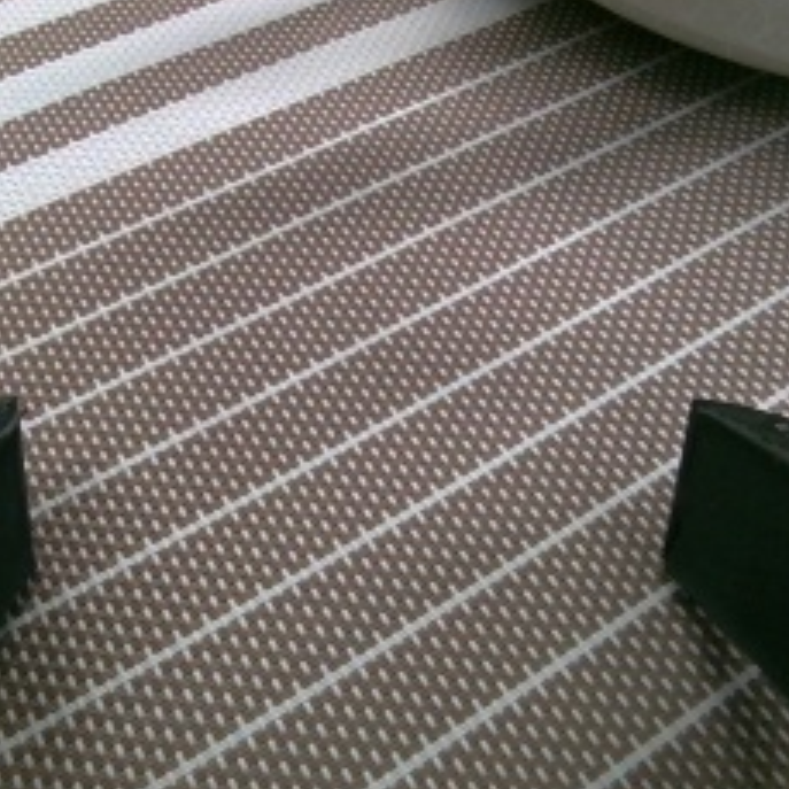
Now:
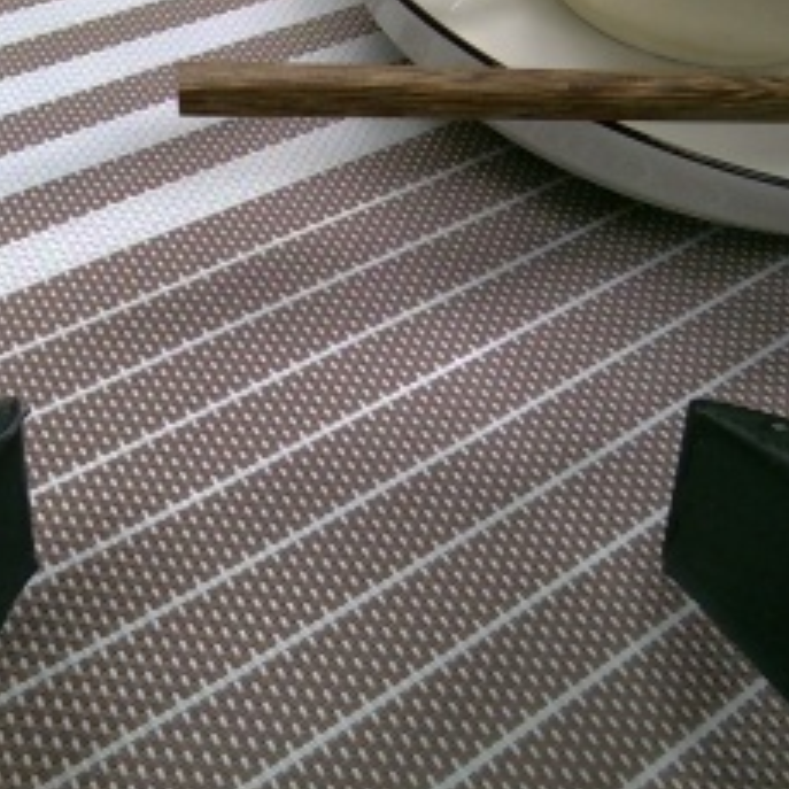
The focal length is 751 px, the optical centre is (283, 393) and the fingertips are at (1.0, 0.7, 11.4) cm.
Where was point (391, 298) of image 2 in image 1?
[467, 189]
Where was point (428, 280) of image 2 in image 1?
[507, 170]
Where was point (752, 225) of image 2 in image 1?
out of view
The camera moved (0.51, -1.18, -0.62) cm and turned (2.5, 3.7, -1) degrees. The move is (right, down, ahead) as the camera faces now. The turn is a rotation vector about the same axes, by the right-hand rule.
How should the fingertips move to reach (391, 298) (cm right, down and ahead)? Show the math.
In image 1: (467, 189)
Lens distortion: small
Without the rotation = (467, 189) rotated by (-2.5, -3.7, 1) degrees = (418, 229)
Disparity in y = 229 - 298 = -69 px
Pixels from centre = 229 - 393 = -164 px
Depth = (focal length * move down - pixels from centre * move ahead) / disparity = (751 * (-1.18) - (-164) * (-0.62)) / (-69) = (-886.18 - 101.68) / (-69) = -987.86 / (-69) = 14.3 cm
Right of the camera = (x - centre x) * depth / focal length = (391 - 283) * 14.3 / 751 = 2.1 cm
Down from the camera = (y - centre y) * depth / focal length = (298 - 393) * 14.3 / 751 = -1.8 cm
Offset = (right, down, depth) - fingertips = (2.1, -1.8, 14.3) - (1.0, 0.7, 11.4) = (1.1, -2.5, 2.9) cm
Between the fingers? no
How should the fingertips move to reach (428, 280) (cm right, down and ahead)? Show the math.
In image 1: (507, 170)
Lens distortion: small
Without the rotation = (507, 170) rotated by (-2.5, -3.7, 1) degrees = (456, 212)
Disparity in y = 212 - 280 = -68 px
Pixels from centre = 212 - 393 = -181 px
Depth = (focal length * move down - pixels from centre * move ahead) / disparity = (751 * (-1.18) - (-181) * (-0.62)) / (-68) = (-886.18 - 112.22) / (-68) = -998.4 / (-68) = 14.7 cm
Right of the camera = (x - centre x) * depth / focal length = (428 - 283) * 14.7 / 751 = 2.8 cm
Down from the camera = (y - centre y) * depth / focal length = (280 - 393) * 14.7 / 751 = -2.2 cm
Offset = (right, down, depth) - fingertips = (2.8, -2.2, 14.7) - (1.0, 0.7, 11.4) = (1.8, -2.9, 3.3) cm
Between the fingers? no
